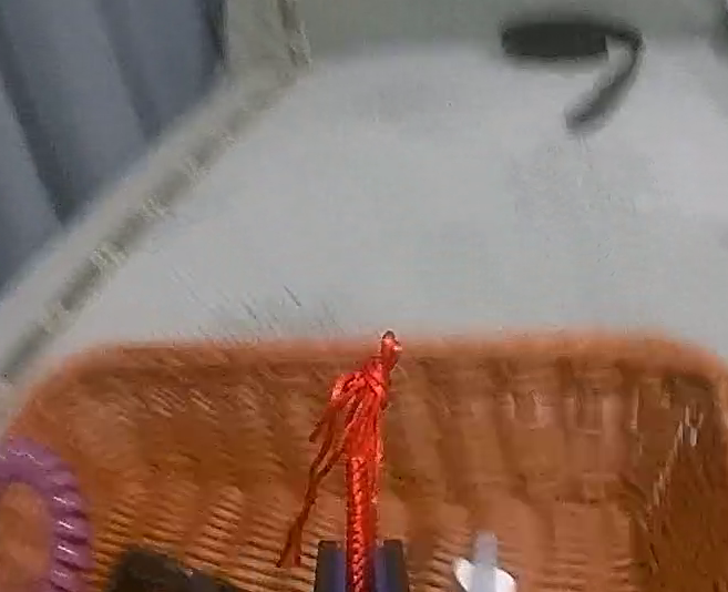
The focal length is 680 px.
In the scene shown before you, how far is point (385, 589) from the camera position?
0.327ft

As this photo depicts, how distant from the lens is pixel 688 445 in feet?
0.703

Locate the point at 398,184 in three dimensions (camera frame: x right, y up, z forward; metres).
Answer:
(0.027, 0.089, 0.542)

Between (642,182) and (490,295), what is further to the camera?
(642,182)

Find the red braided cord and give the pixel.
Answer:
(358,436)

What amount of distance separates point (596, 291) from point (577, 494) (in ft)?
0.536

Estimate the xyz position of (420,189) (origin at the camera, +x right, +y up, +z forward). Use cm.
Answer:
(4.3, 8.3, 52.6)

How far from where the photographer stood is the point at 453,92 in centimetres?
73.4

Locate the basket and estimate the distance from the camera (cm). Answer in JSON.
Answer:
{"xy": [707, 524], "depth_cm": 18.6}

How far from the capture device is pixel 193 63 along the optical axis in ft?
3.390

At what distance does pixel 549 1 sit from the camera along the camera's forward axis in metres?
0.875

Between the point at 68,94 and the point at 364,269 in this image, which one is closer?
the point at 364,269

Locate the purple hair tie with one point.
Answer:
(26, 552)

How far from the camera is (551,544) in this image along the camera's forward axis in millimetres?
233

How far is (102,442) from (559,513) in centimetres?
20.5

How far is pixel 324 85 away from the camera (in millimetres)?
857

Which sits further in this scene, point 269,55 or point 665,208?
point 269,55

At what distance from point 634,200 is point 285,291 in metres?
0.254

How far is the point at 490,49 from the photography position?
88.4 cm

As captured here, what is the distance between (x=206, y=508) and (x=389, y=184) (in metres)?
0.333
